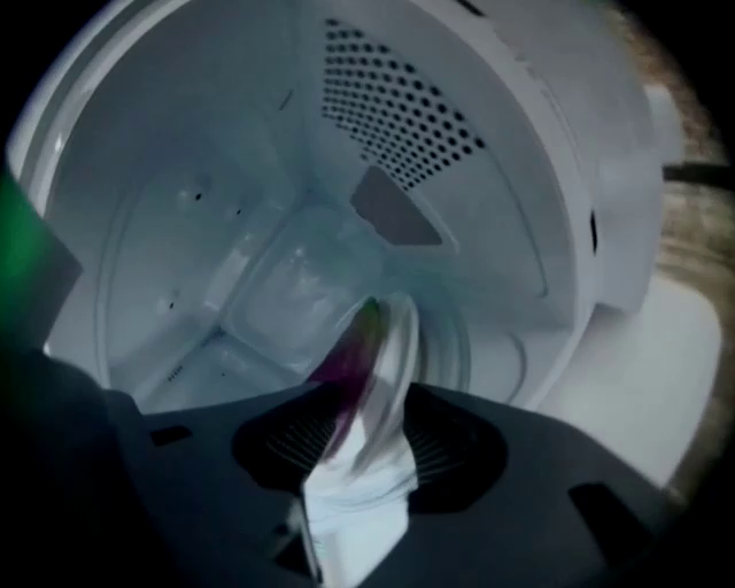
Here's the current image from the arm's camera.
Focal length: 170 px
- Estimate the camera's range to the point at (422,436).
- about 7.3 centimeters
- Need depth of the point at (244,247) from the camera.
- about 20.3 centimeters
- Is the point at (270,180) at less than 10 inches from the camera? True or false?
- true
